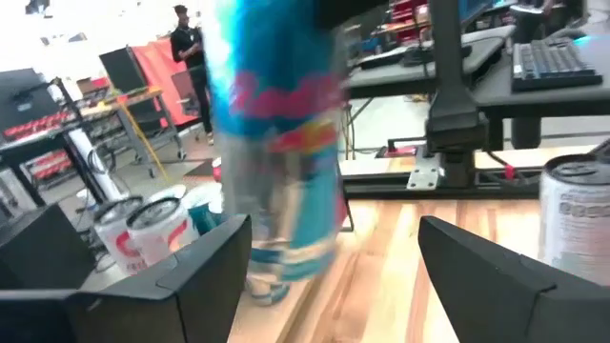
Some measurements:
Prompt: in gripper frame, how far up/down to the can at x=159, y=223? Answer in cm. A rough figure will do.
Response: You'd move 8 centimeters down.

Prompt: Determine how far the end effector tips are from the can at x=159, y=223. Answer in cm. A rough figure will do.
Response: 23 centimeters, roughly.

